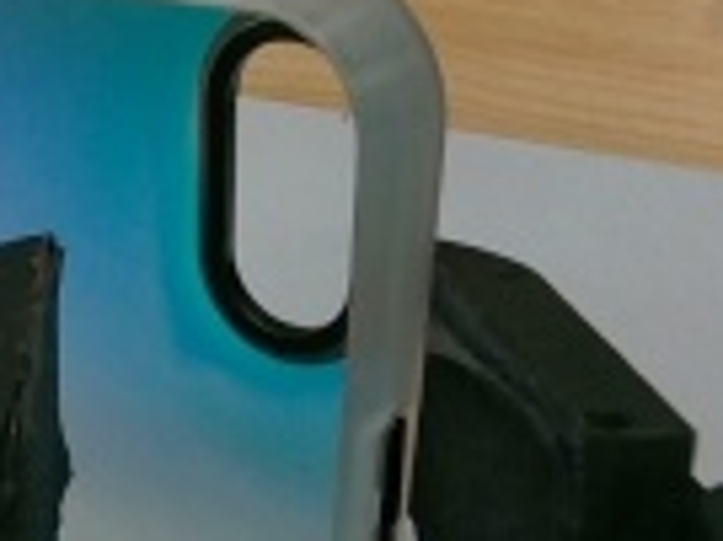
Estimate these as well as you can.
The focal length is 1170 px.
Q: I need to know which is nearer the camera, the point at (249, 152) or the point at (538, 56). Reply in plain English.
A: Of the point at (249, 152) and the point at (538, 56), the shallower in depth is the point at (249, 152).
Q: I need to know which is nearer the camera, the point at (452, 120) or the point at (291, 200). Reply in plain English.
A: Of the point at (452, 120) and the point at (291, 200), the shallower in depth is the point at (291, 200).
Q: I need to know which is nearer the camera, the point at (565, 431) or the point at (532, 136). Reply in plain English.
A: Of the point at (565, 431) and the point at (532, 136), the shallower in depth is the point at (565, 431).
Q: Straight-line distance, the point at (532, 136) to the point at (452, 120)? Report lengths in cm. Reply in plain English.
A: Measured in 3D, the distance from the point at (532, 136) to the point at (452, 120) is 1.9 cm.
Q: How distant is the point at (565, 431) from the point at (249, 152)? Report lengths in cm. Reply in plain English.
A: The segment joining the point at (249, 152) and the point at (565, 431) has a length of 17.9 cm.
Q: What is the distance between the camera and the point at (249, 104)? Report lengths in cm. Reply in plain English.
A: Relative to the camera, the point at (249, 104) sits at a depth of 25.7 cm.
Q: How far is the point at (249, 104) from the point at (538, 56)? Report lengths in cm. Reply in plain English.
A: As the crow flies, the point at (249, 104) to the point at (538, 56) is 8.1 cm.
